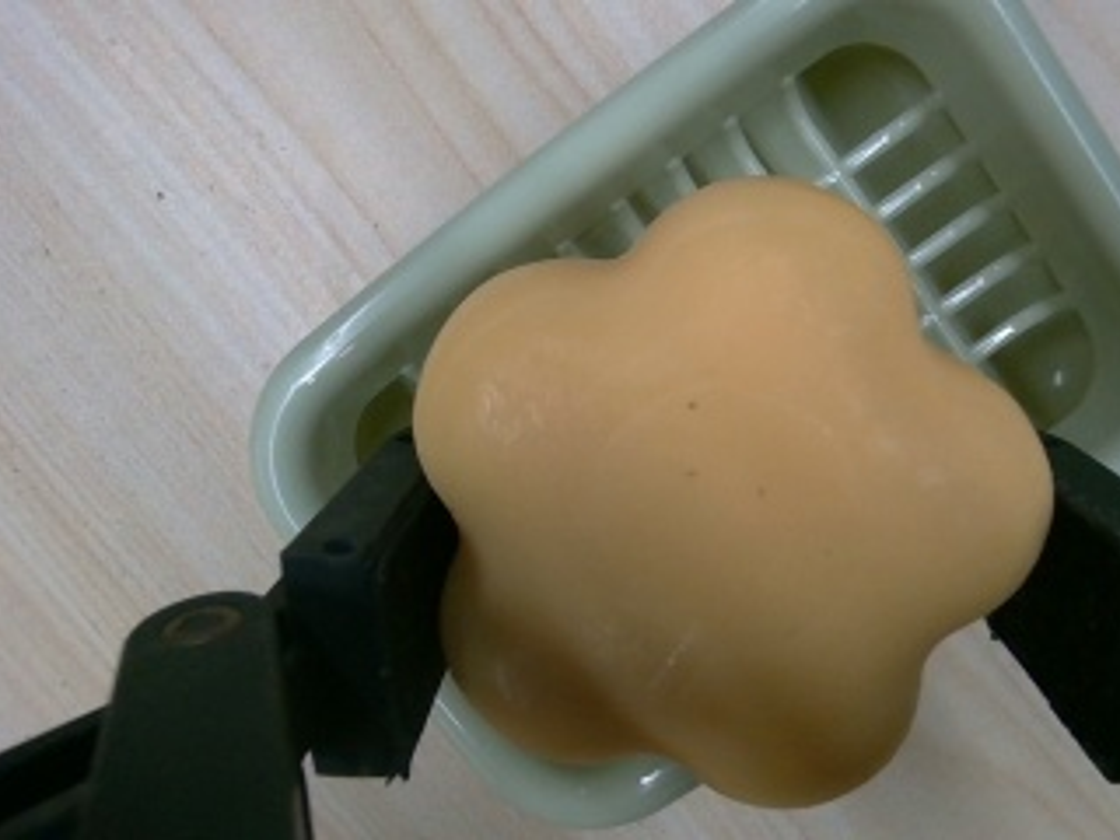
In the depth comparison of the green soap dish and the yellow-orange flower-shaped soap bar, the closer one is the yellow-orange flower-shaped soap bar.
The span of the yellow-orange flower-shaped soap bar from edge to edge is 6 cm.
